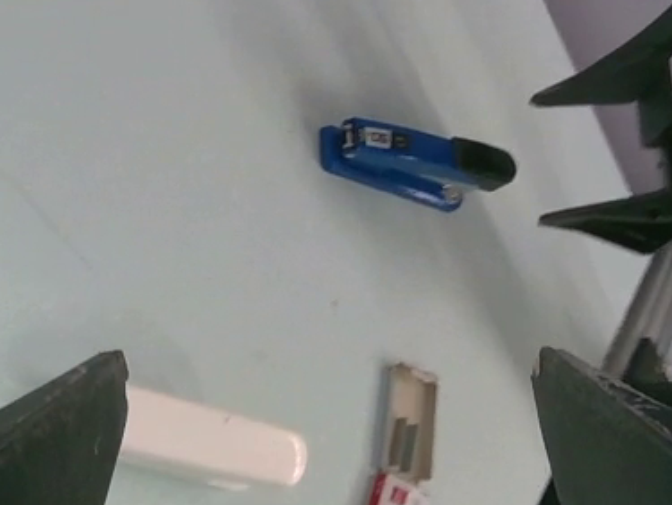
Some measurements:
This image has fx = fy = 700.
Need depth of the spot at (232, 36) from the camera.
A: 0.759 metres
B: 0.437 metres
Answer:
B: 0.437 metres
What's the z-distance of the spot at (146, 391) from the camera?
A: 0.173 metres
B: 0.097 metres
C: 0.055 metres
D: 0.309 metres
Answer:
D: 0.309 metres
Tell me how far into the scene the spot at (411, 335) sits, measured from the camera.
A: 0.246 metres
B: 0.121 metres
C: 0.497 metres
D: 1.008 metres
Answer:
C: 0.497 metres
